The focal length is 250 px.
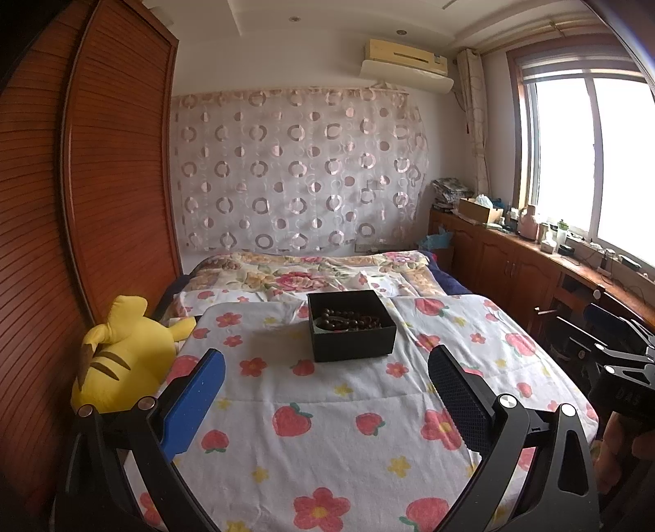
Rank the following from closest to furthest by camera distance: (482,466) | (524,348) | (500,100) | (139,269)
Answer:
(482,466)
(524,348)
(139,269)
(500,100)

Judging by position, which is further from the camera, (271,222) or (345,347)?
(271,222)

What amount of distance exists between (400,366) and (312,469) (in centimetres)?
21.0

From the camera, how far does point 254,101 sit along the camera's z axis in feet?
5.51

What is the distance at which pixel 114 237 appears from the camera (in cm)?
65.6

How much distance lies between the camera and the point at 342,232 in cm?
226.8

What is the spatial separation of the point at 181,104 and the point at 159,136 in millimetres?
1159

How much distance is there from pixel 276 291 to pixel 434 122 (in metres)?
2.17

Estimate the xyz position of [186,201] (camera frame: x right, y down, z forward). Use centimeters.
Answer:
(-125.6, -69.0, 193.0)

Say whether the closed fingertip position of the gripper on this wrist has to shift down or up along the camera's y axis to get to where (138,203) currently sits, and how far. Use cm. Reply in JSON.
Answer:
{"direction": "up", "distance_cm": 35.5}

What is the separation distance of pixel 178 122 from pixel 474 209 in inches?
102.53

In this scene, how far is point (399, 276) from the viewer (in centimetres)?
133.8

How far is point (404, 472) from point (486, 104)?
2659mm

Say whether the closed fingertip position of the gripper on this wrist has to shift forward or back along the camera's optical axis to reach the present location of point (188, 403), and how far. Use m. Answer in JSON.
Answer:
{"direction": "back", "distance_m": 0.058}

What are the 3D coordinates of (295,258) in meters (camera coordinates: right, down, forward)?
(-0.196, -0.126, 1.564)

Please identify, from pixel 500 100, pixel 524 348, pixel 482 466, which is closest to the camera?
pixel 482 466

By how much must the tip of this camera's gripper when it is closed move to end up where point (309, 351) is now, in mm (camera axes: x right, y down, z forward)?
(-29, 85, 271)

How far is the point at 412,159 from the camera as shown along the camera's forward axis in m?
2.04

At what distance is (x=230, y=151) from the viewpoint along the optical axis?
1.83 metres

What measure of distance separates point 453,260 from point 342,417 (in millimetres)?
2022

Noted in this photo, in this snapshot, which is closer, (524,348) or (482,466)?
(482,466)

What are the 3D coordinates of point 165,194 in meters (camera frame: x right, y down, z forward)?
(-0.827, -0.428, 1.046)

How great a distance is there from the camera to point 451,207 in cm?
201.4

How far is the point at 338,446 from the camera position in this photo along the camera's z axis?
0.24 meters

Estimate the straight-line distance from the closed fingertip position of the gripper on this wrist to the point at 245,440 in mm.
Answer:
213

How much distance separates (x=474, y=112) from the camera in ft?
5.20

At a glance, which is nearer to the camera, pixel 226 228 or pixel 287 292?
pixel 287 292
